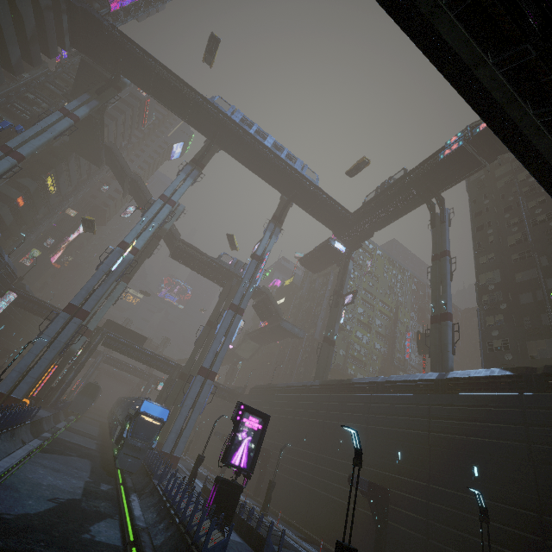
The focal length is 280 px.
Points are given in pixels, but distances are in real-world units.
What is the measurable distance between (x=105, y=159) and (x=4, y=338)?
36.2 metres

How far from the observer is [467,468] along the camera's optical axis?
1739 cm

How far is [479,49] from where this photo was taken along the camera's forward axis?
18.1 ft

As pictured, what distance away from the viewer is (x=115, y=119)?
2338 inches

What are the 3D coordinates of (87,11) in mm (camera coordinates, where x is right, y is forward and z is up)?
(-23834, 34906, 33434)

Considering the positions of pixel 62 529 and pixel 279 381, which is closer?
pixel 62 529

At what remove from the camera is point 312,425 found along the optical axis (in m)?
31.0

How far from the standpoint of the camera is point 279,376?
217 feet

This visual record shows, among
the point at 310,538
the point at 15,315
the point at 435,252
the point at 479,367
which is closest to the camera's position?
the point at 310,538

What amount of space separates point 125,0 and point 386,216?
170 feet

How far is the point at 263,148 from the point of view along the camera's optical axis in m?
43.0

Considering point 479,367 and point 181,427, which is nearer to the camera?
point 181,427

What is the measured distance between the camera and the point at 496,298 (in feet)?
104

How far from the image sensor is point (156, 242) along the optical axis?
46344mm

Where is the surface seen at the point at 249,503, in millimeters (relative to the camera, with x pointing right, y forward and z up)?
(-2545, 26703, -21988)

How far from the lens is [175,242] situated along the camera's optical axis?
162 feet

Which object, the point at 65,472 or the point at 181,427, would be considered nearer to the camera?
the point at 65,472

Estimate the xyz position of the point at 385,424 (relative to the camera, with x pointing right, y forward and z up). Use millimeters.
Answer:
(9302, 23531, -12685)

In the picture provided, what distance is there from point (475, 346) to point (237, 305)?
76.3 metres

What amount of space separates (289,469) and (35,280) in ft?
257

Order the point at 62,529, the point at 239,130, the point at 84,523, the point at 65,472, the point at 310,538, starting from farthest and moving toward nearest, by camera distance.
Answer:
1. the point at 239,130
2. the point at 310,538
3. the point at 65,472
4. the point at 84,523
5. the point at 62,529

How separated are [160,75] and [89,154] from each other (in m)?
23.3

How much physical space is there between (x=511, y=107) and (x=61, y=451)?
34688 mm
